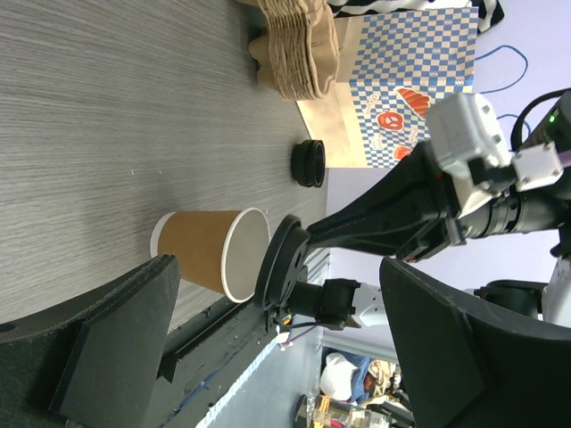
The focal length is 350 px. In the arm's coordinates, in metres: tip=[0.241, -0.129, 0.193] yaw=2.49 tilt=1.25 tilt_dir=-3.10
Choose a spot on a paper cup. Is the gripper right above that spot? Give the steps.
Paper cup: at (219, 247)
Spot straight below the gripper: (12, 219)
Error right in the image ≈ 0.105 m
Error up in the image ≈ -0.039 m
Image right, in the arm's axes = (cos(yaw), sin(yaw)) = (cos(2.49), sin(2.49)) = (-0.795, 0.606)
Image up, in the arm's axes = (-sin(yaw), cos(yaw)) = (-0.606, -0.795)
Move = error right * image right + error up * image up = 0.105 * (-0.795, 0.606) + (-0.039) * (-0.606, -0.795) = (-0.060, 0.095) m
Goal = tip + move = (0.241, -0.129) + (-0.060, 0.095) = (0.181, -0.034) m
Distance to move = sqrt((-0.060)^2 + 0.095^2) = 0.112 m
Lined up (within 0.02 m)? 0.112 >= 0.02, so no
